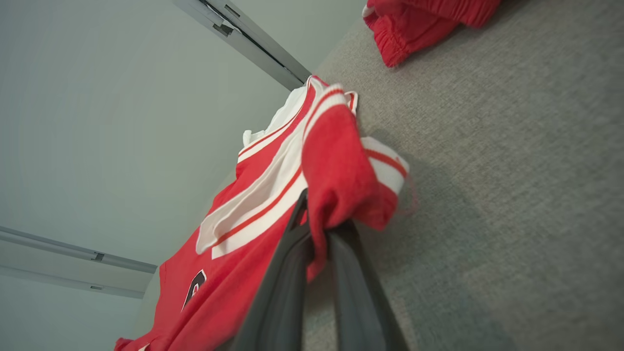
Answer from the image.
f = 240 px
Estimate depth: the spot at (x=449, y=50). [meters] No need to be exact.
0.15 meters
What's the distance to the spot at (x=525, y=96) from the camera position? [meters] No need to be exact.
0.10 meters
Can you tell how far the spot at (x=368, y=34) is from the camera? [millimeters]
235 millimeters
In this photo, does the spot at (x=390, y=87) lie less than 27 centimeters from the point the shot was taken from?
yes
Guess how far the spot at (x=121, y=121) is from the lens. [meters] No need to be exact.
0.54 meters
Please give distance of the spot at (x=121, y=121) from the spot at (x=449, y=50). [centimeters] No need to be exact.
66 centimeters
